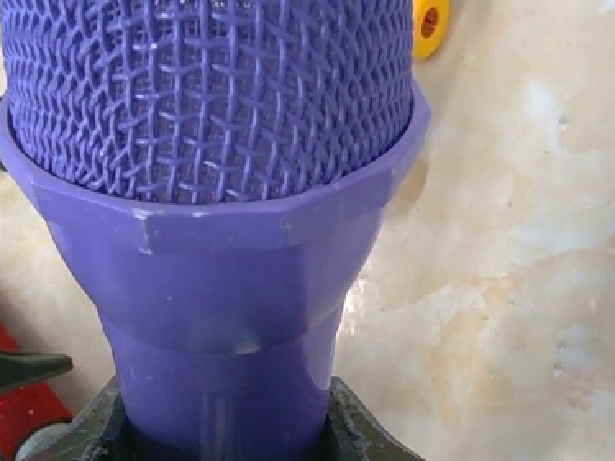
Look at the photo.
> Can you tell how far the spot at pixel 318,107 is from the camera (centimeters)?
7.3 cm
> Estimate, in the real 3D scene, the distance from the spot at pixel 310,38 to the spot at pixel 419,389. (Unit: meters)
0.214 m
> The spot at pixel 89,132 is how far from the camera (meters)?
0.071 m
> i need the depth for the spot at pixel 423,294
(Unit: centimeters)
26.9 cm
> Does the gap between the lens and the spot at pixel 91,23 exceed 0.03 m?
yep
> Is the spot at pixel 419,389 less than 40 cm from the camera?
yep
